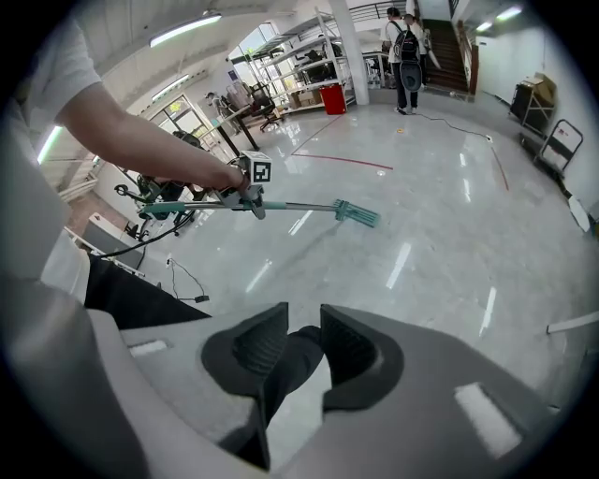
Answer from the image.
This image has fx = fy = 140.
<question>Is the camera more than 50 cm away from the point at column 325, row 254?
1: Yes
2: No</question>
<answer>1</answer>
<question>Estimate how far from the lens the point at column 301, row 161 is.
1: 405.5 cm
2: 77.9 cm
3: 234.0 cm
4: 135.0 cm</question>
<answer>4</answer>
<question>Does the point at column 422, row 324 appear closer to the camera than the point at column 299, row 126 in this picture?
1: No
2: Yes</question>
<answer>2</answer>
<question>Tell me how far into the scene the point at column 342, row 268 sits, measured from the camera.
1: 27.2 cm
2: 44.8 cm
3: 73.7 cm
4: 16.5 cm</question>
<answer>3</answer>
